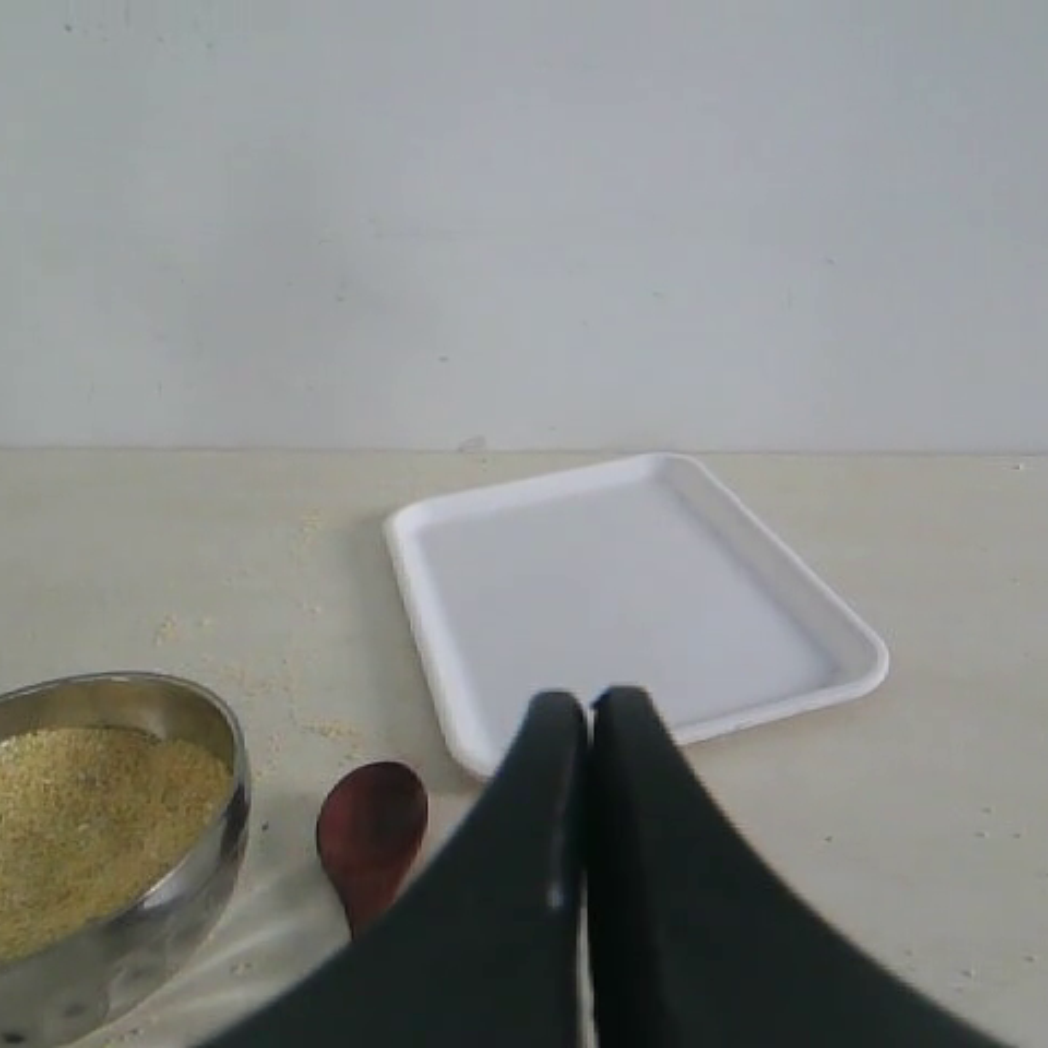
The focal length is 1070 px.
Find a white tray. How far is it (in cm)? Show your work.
Position in the image: (588, 579)
Opposite edges: (420, 649), (810, 569)
Size in pixels = sqrt((810 - 420)**2 + (649 - 569)**2) = 398 px
True size ~ 19.6 cm
Distance = focal length * true size / size in pixels = 1070 * 19.6 / 398 = 52.7 cm
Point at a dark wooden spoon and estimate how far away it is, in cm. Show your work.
Position in the image: (370, 830)
Opposite edges: (336, 892), (403, 765)
Size in pixels = sqrt((403 - 336)**2 + (892 - 765)**2) = 144 px
True size ~ 5.3 cm
Distance = focal length * true size / size in pixels = 1070 * 5.3 / 144 = 39.4 cm
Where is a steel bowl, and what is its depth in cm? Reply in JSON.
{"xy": [44, 998], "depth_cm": 29.7}
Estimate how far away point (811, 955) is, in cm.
7.0
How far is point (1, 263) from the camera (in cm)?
70.1
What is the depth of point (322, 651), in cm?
52.4
